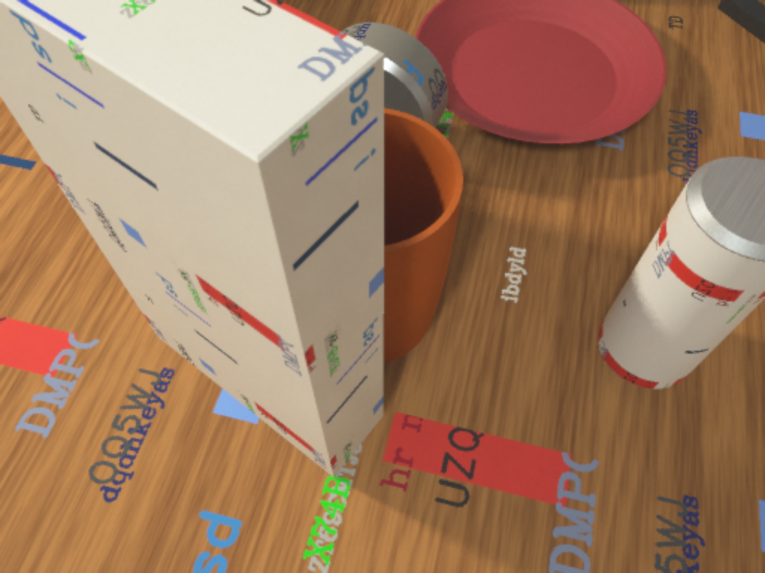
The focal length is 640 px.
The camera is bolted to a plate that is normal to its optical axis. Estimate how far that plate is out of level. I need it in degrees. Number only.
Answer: 31
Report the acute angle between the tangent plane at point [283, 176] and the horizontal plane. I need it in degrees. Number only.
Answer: 90
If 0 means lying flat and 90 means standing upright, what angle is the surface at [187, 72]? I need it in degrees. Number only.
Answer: 0
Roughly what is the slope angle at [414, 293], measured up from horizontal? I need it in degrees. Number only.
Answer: 89
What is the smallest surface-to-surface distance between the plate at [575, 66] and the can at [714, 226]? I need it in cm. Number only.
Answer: 11.2
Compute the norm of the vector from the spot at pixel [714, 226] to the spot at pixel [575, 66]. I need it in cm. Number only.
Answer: 27.6
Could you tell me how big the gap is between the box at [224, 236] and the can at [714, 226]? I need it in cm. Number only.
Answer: 12.7
